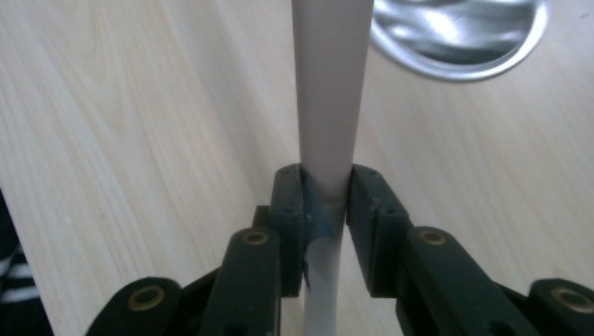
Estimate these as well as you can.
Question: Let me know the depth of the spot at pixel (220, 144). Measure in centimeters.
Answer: 17.6

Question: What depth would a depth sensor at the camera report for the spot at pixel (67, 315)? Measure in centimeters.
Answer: 15.2

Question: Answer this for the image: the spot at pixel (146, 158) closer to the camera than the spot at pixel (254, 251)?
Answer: No.

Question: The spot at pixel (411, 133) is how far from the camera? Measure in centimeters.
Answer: 19.1

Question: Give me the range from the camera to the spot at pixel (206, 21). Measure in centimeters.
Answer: 18.8

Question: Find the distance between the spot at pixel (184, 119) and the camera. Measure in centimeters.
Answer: 17.6

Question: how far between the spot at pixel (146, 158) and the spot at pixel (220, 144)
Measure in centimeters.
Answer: 4.1

